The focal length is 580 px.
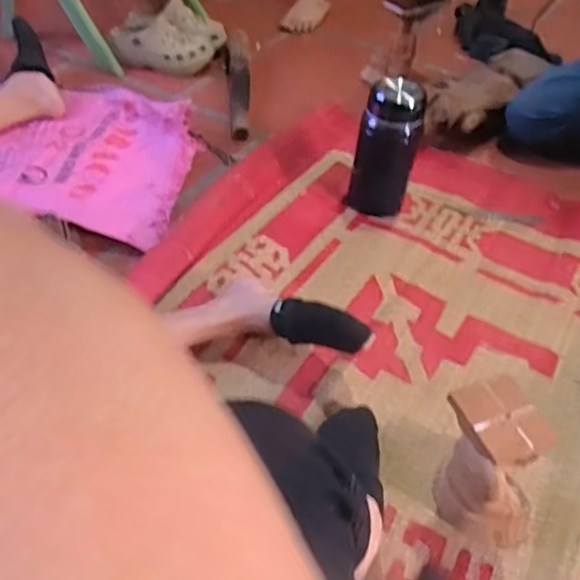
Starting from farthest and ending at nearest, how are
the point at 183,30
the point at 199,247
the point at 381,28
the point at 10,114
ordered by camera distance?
the point at 381,28 > the point at 183,30 > the point at 10,114 > the point at 199,247

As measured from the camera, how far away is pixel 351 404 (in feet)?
2.377

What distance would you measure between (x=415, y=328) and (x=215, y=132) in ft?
1.805

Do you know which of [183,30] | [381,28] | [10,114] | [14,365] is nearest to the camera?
[14,365]

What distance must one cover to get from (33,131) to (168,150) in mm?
248

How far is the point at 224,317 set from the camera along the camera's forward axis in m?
0.727

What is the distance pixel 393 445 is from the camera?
27.44 inches

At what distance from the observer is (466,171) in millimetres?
1097

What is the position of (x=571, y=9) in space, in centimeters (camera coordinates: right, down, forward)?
(78.7, -78.5, 162.0)

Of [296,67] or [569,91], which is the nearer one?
[569,91]

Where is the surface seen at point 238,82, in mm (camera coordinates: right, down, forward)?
(-105, -423, 1184)

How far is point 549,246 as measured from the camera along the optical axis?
0.946 metres

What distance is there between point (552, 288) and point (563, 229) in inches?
7.12

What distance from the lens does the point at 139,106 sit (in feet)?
3.634

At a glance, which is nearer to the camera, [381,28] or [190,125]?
[190,125]

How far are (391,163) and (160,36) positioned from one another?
0.622 metres

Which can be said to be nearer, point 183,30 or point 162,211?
point 162,211

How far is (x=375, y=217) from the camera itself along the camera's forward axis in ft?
3.210

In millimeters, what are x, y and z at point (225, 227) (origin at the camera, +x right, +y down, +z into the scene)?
(-101, -98, 909)

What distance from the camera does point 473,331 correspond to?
2.700 feet

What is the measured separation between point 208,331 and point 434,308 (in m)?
0.337

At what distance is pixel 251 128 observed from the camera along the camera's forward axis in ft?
3.550

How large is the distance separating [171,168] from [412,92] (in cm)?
42.8
